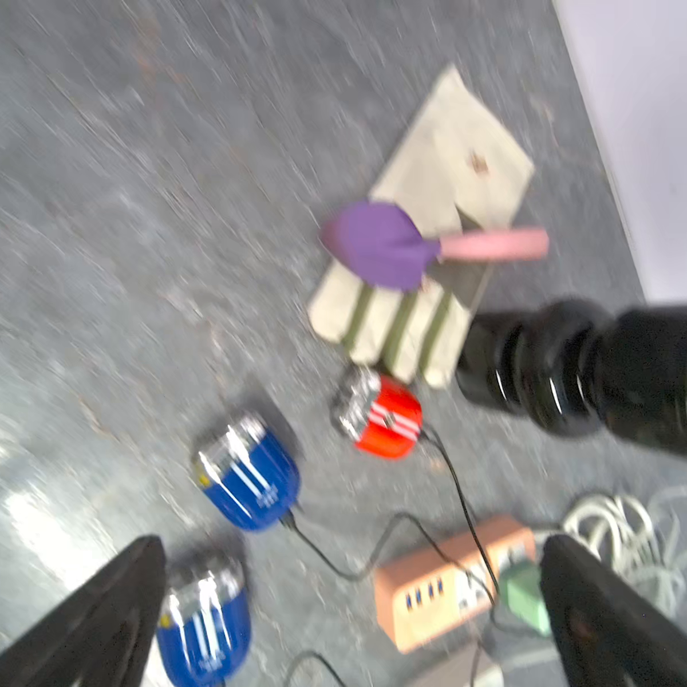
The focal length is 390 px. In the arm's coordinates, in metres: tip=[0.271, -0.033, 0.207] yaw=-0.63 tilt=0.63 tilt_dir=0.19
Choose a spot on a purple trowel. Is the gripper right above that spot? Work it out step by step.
Purple trowel: at (371, 237)
Going straight down, the gripper lands at: (219, 410)
Gap right in the image ≈ 0.113 m
Gap up in the image ≈ 0.120 m
Image right, in the arm's axes = (cos(yaw), sin(yaw)) = (cos(-0.63), sin(-0.63)) = (0.808, -0.589)
Image up, in the arm's axes = (-sin(yaw), cos(yaw)) = (0.589, 0.808)
Move = gap right × image right + gap up × image up = 0.113 × (0.808, -0.589) + 0.120 × (0.589, 0.808) = (0.162, 0.030) m
Goal = tip + move = (0.271, -0.033) + (0.162, 0.030) = (0.433, -0.003) m
Length of the move = √(0.162² + 0.030²) = 0.165 m
Lined up (within 0.02 m)? 0.165 ≥ 0.02, so no
